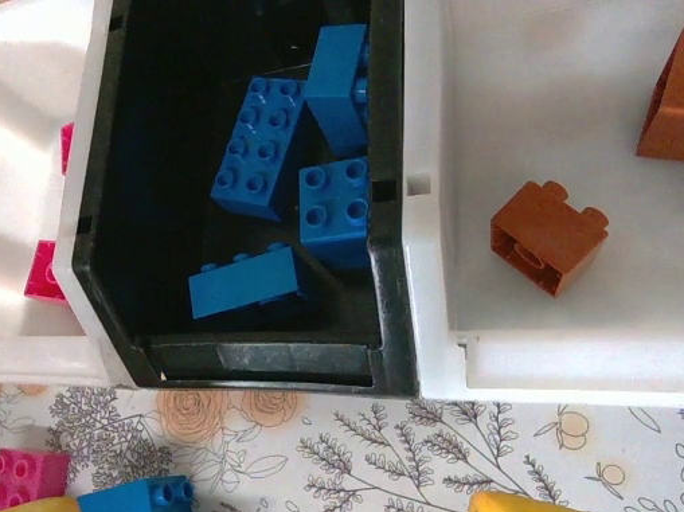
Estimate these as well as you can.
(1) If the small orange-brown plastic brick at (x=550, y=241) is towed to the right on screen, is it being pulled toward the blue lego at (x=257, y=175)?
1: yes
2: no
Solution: 2
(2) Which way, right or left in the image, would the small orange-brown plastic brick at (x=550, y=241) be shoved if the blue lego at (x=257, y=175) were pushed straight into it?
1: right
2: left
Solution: 1
